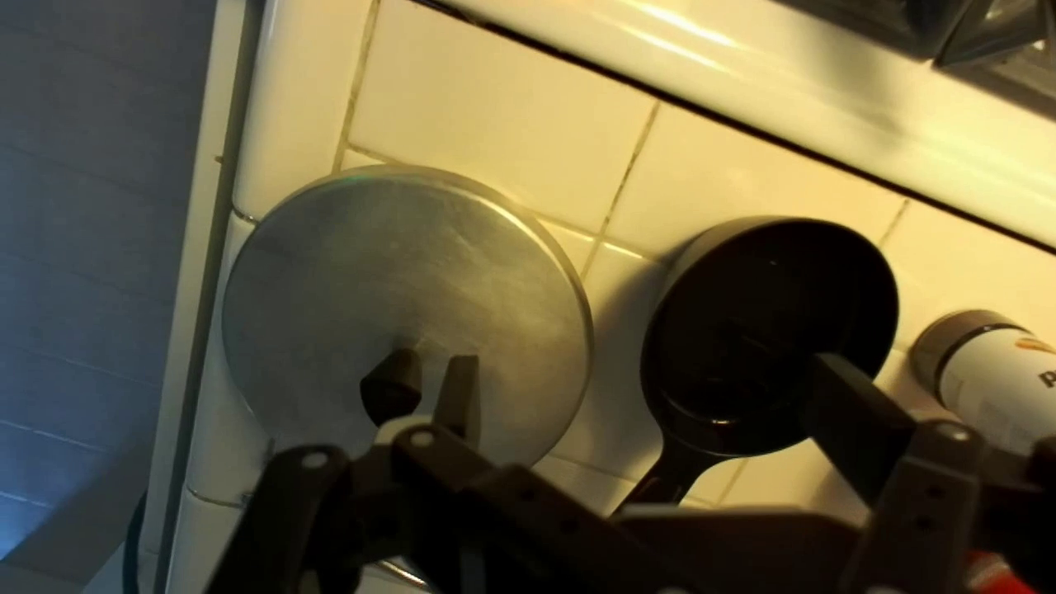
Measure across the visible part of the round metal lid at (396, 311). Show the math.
True size ≈ 14.7 cm
Endpoints: (224, 303), (589, 322)
Apparent size = √((589 − 224)² + (322 − 303)²) = 365 px
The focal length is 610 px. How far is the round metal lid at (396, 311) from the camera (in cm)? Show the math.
Distance from the camera = focal length × true size / apparent size = 610 × 14.7 / 365 = 24.6 cm
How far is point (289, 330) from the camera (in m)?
0.245
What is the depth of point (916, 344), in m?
0.271
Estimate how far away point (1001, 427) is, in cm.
22.4
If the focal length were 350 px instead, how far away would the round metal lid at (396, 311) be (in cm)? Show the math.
Distance from the camera = focal length × true size / apparent size = 350 × 14.7 / 365 = 14.1 cm
